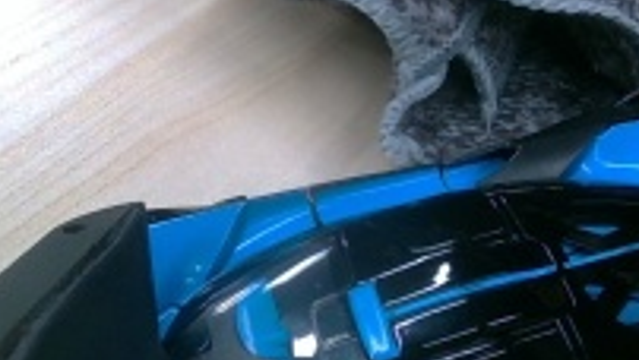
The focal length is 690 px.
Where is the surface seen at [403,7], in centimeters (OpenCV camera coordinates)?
(1.7, -3.4, 13.7)

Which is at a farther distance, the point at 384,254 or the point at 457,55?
the point at 457,55

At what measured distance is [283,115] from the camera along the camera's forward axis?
161 millimetres

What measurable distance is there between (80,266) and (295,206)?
34 millimetres

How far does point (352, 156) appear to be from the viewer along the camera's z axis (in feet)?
0.51

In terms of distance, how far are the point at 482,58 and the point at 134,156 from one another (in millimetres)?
77

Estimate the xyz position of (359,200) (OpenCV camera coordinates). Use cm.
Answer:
(0.6, 0.3, 10.3)

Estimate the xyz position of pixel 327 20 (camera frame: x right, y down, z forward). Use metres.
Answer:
(0.002, -0.041, 0.180)

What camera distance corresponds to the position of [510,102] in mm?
148

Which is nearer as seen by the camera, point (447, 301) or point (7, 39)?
point (447, 301)

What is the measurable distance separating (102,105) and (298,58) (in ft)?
0.16

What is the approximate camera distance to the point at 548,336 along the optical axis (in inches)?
3.39

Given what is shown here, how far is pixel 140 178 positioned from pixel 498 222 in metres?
0.08

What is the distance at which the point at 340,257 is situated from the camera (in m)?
0.10

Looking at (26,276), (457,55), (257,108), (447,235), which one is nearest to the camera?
(26,276)

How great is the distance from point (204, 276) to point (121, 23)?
0.10 m

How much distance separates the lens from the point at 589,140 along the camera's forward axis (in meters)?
0.11

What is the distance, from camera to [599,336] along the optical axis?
8.6cm

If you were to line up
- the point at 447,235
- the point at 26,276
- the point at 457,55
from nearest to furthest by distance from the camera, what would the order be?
the point at 26,276 → the point at 447,235 → the point at 457,55

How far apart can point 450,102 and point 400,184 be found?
5.2 cm

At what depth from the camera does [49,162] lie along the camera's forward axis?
0.491 ft

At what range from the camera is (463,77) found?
0.494 ft
